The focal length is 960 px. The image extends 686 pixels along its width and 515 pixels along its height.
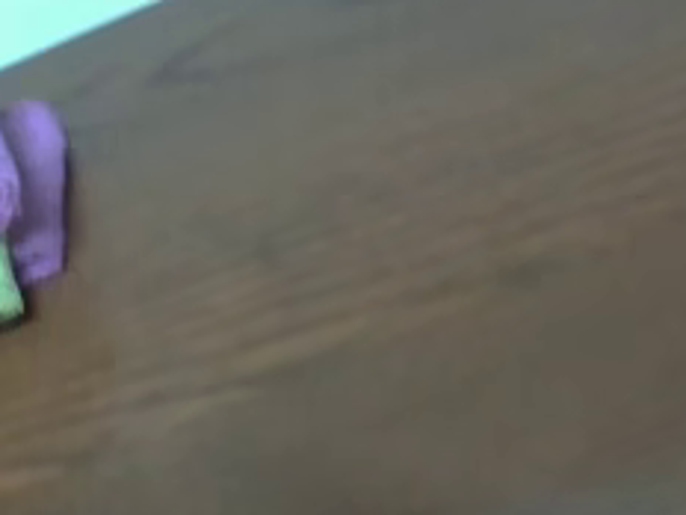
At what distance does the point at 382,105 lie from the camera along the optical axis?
443mm

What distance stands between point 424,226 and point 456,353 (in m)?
0.07

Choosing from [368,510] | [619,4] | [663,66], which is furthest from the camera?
[619,4]

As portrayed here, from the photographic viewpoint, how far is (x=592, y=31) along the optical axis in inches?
17.65

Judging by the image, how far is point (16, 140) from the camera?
445 millimetres

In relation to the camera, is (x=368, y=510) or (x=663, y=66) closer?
(x=368, y=510)

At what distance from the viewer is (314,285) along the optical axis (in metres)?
0.36

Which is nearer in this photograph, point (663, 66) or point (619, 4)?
point (663, 66)

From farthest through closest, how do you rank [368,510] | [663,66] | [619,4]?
[619,4], [663,66], [368,510]

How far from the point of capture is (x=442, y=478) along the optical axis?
0.28 metres

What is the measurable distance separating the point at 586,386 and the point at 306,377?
8.7 cm

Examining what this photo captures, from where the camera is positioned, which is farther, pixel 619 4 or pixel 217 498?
pixel 619 4

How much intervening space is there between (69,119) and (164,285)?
0.17 m

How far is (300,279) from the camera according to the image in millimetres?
363

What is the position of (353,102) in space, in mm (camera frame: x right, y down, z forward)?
(2, -69, 451)

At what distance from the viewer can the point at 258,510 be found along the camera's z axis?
0.28 metres

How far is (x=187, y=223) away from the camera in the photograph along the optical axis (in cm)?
40.9

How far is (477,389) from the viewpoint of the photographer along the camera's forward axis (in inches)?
11.97

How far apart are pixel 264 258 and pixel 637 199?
0.437 ft

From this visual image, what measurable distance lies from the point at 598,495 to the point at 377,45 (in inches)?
11.03

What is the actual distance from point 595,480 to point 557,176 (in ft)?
0.46

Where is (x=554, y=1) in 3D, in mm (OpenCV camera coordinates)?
(93, -116, 477)

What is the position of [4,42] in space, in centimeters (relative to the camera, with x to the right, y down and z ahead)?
(-21.2, -13.5, 58.8)
